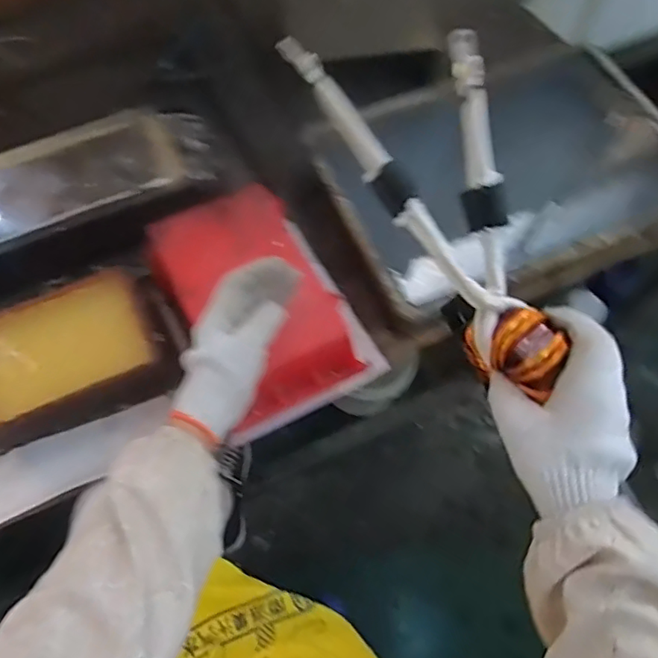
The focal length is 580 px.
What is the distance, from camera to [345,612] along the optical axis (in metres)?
1.270

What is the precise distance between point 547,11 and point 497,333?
1037mm

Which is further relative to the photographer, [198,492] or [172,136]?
[172,136]

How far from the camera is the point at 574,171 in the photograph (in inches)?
31.49

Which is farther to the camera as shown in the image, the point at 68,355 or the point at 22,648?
the point at 68,355

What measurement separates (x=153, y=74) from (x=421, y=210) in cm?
63.1

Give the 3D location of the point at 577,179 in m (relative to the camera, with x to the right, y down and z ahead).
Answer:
(0.322, -0.194, 0.799)

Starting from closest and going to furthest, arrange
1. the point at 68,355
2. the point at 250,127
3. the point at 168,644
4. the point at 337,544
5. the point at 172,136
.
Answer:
the point at 168,644
the point at 68,355
the point at 172,136
the point at 250,127
the point at 337,544

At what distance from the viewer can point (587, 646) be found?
357 mm

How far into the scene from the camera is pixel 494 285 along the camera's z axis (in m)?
0.430

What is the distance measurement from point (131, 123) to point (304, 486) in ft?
2.912

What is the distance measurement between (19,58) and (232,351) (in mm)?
692

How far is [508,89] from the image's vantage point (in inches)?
31.88

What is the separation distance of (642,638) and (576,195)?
23.47 inches

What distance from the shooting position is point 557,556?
1.205 ft

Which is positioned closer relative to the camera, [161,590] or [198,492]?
[161,590]

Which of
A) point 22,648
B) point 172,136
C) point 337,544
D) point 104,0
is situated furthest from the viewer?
point 337,544

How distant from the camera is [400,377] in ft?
4.447

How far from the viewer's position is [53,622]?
320 mm

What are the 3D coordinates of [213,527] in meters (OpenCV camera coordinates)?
(-0.086, 0.146, 0.415)

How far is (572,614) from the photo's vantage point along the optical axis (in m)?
0.362

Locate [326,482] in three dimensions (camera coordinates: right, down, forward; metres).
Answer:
(-0.009, 0.357, 1.333)

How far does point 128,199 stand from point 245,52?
1.135ft
